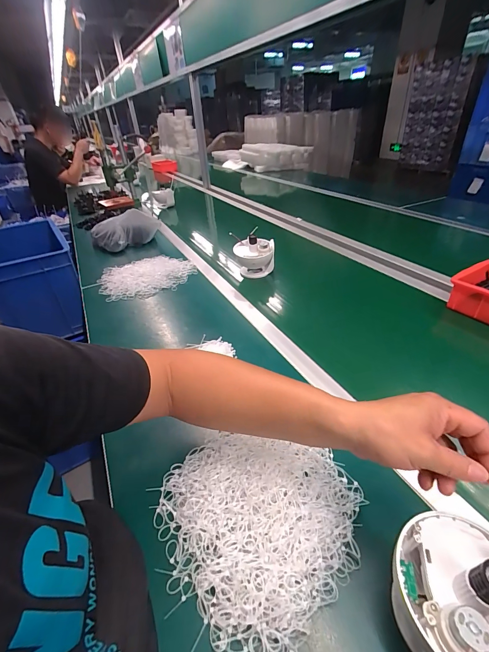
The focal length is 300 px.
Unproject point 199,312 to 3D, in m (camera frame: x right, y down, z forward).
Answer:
(-0.115, -0.034, 0.757)

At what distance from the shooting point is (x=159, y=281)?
893 millimetres

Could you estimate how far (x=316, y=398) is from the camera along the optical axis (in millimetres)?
301

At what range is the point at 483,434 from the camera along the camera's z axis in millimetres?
266

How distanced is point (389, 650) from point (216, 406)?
0.890 feet

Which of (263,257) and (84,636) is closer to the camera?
(84,636)

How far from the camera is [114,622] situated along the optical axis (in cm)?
25.2

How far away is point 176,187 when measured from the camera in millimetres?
2358

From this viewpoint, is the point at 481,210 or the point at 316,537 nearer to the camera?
the point at 316,537

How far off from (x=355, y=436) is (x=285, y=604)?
176 mm

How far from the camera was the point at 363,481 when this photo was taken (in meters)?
0.395

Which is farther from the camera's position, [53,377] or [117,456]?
[117,456]

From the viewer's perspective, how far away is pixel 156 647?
0.280 meters

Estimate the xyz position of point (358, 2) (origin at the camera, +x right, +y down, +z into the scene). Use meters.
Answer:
(0.297, -0.847, 0.784)

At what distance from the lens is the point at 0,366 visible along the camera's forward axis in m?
0.208

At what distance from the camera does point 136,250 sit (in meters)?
1.169

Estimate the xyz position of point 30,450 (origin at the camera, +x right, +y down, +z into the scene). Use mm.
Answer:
(-154, 90, 216)

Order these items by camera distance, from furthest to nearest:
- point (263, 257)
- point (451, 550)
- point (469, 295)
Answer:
point (263, 257), point (469, 295), point (451, 550)

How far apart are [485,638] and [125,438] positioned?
441 millimetres

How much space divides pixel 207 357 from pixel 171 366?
1.78 inches

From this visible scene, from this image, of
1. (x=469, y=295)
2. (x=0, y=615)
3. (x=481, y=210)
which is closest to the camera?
(x=0, y=615)

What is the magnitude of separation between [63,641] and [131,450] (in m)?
0.249

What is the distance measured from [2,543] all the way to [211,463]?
24.9cm
